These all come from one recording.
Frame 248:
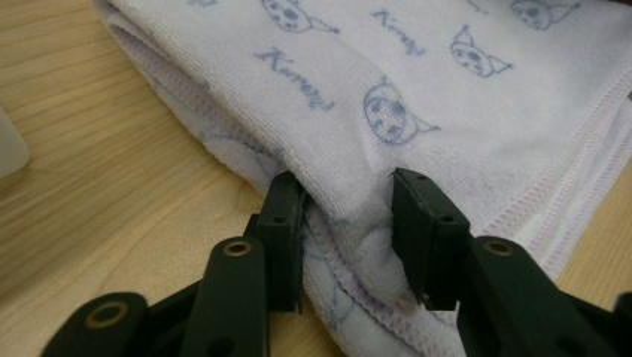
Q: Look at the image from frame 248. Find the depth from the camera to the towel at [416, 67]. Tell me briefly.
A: Its depth is about 11.2 cm.
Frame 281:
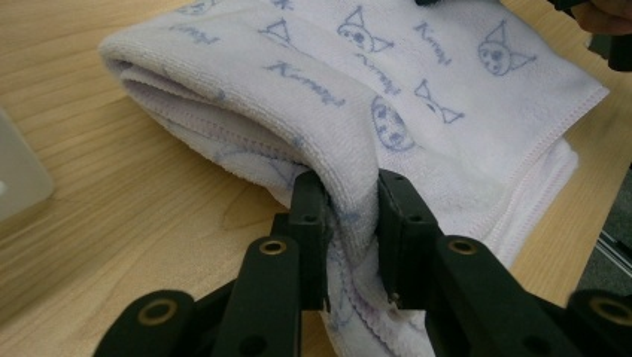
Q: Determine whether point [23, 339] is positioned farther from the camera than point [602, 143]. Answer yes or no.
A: No.
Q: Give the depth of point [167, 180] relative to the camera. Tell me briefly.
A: Depth: 13.6 cm.
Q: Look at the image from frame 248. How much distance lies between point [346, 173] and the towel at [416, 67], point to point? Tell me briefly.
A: That's roughly 5.4 cm.
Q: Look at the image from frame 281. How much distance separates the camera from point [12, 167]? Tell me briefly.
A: Roughly 9.9 cm.
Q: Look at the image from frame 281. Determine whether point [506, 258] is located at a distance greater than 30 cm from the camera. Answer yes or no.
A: No.
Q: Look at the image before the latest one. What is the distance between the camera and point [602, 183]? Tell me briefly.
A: I'd estimate 12.0 cm.
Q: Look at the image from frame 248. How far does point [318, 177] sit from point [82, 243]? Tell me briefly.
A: roughly 7.3 cm
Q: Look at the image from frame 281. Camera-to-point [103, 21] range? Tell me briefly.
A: The camera is 17.2 cm from point [103, 21].
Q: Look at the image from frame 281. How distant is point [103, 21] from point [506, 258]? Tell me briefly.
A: About 23.6 cm.
